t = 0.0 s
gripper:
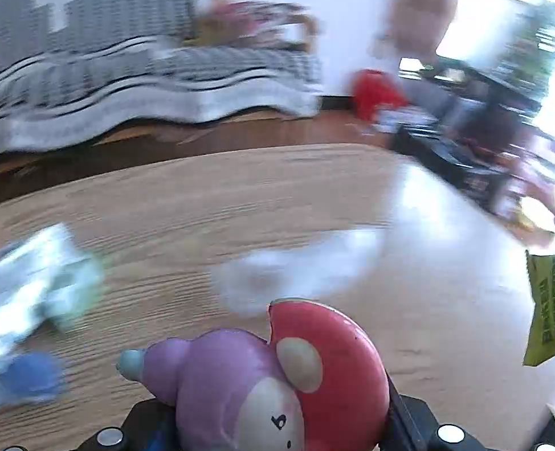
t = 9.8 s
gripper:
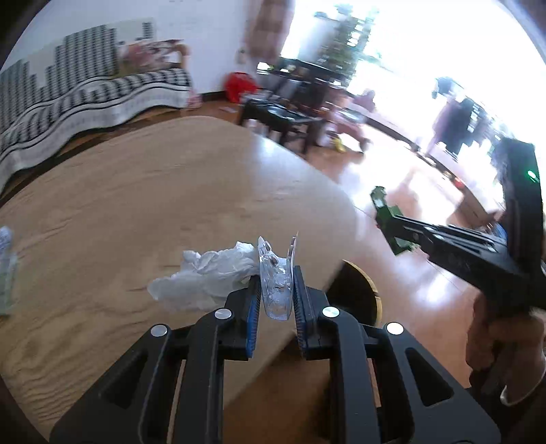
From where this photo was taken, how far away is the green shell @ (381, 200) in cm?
20.0 cm
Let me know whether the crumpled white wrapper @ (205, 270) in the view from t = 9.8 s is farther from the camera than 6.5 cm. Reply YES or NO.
YES
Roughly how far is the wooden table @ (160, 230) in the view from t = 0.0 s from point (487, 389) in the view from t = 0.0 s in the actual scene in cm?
36.2 cm
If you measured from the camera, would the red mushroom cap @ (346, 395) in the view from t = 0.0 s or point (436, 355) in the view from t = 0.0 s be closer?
The red mushroom cap @ (346, 395) in the view from t = 0.0 s
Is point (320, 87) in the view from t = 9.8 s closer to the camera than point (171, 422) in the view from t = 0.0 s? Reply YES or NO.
NO
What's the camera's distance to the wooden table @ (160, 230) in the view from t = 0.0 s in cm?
36.3 cm
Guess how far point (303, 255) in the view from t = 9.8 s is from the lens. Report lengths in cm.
26.1 cm
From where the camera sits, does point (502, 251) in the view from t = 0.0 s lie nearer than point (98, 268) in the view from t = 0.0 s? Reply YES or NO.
NO
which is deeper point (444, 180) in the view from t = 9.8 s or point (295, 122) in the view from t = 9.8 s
Point (444, 180) in the view from t = 9.8 s
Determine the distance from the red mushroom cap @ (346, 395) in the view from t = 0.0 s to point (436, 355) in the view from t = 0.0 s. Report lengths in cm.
24.1 cm
